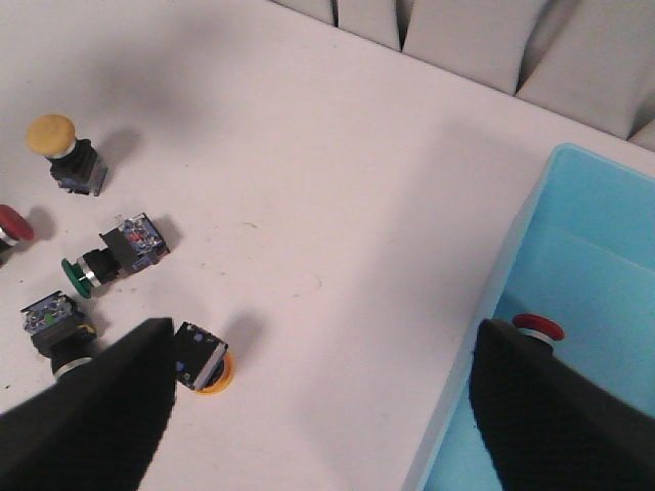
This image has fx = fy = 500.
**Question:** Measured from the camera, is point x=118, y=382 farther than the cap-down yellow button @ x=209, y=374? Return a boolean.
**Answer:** false

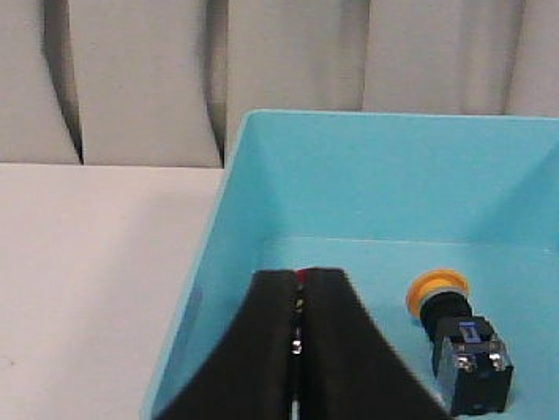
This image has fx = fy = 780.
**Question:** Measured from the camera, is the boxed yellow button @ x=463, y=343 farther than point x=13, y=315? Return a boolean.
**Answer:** false

